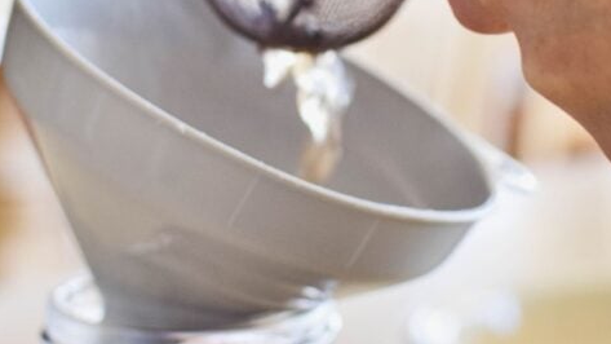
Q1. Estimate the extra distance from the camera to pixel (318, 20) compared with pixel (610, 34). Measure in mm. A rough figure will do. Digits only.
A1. 158

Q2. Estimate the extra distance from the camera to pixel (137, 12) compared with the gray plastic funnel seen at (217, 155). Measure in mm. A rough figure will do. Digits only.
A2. 139

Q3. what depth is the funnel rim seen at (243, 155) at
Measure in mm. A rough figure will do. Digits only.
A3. 617

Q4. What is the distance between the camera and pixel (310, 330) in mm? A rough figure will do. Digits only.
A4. 689

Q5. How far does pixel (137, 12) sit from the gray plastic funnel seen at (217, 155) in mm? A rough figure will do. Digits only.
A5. 147

